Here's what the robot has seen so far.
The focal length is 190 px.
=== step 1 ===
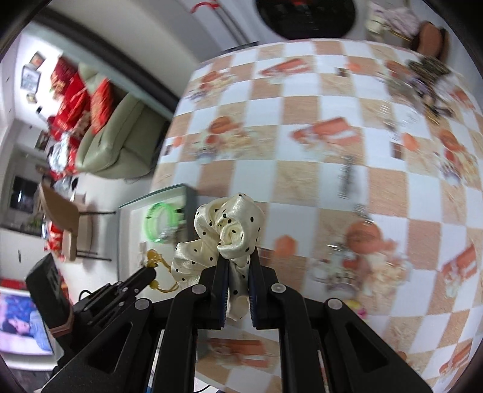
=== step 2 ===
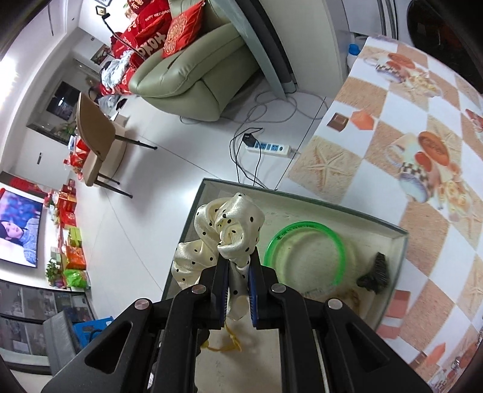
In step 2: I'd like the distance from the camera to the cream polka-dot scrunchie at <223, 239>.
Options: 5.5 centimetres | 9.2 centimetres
9.2 centimetres
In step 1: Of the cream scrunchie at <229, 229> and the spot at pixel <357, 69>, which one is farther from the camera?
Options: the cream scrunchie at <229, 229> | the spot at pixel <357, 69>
the spot at pixel <357, 69>
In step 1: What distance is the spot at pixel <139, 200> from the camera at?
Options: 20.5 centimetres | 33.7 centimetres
33.7 centimetres
